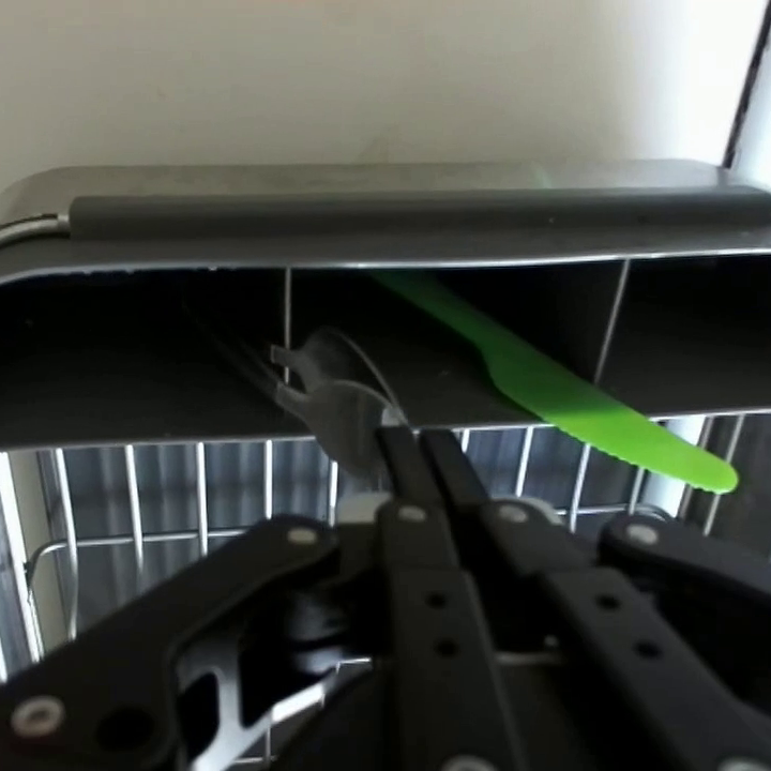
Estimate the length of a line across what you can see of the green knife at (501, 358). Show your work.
Actual size ≈ 12.5 cm
Edge pixels: (375, 279), (716, 493)
Apparent size = √((716 - 375)² + (493 - 279)²) = 403 px
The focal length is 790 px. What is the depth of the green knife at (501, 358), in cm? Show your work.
Depth = focal length · actual size / apparent size = 790 · 12.5 / 403 = 24.5 cm
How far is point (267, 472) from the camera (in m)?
0.359
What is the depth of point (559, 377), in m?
0.242
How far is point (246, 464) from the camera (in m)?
0.359
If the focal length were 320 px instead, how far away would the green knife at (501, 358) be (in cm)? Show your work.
Depth = focal length · actual size / apparent size = 320 · 12.5 / 403 = 9.9 cm
